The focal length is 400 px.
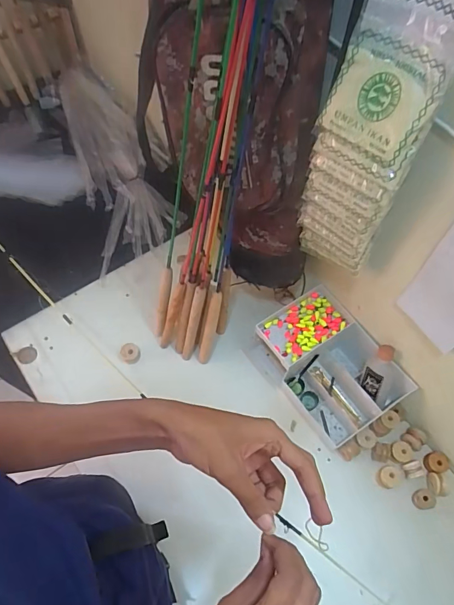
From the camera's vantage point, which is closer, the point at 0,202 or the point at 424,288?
the point at 424,288

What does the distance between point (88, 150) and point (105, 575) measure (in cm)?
83.3

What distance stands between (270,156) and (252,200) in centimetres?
7.0

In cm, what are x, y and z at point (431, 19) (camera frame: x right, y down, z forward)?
(16.4, -22.5, 35.1)

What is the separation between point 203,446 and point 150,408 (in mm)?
60

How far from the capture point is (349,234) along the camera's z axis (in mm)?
498

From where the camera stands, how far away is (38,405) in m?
0.372

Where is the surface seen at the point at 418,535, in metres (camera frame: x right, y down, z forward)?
(0.297, 0.363, 0.591)

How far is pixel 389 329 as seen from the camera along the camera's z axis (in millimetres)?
612

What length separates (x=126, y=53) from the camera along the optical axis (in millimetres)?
1418

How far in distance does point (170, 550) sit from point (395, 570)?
0.339m

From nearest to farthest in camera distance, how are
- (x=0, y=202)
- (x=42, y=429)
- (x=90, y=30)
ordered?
(x=42, y=429), (x=0, y=202), (x=90, y=30)

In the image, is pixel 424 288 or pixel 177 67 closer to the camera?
pixel 177 67

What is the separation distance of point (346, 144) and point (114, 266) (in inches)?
20.96

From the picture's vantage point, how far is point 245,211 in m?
0.548

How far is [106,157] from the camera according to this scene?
0.905 m

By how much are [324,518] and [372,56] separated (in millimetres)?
406

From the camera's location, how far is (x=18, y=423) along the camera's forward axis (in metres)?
0.362

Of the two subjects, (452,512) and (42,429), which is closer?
(42,429)

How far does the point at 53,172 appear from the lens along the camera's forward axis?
90.8 cm

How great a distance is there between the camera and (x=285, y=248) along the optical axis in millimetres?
592

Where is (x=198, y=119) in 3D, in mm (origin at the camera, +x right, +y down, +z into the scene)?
(-32, -197, 464)

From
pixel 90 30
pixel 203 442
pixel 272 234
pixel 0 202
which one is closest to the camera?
pixel 203 442
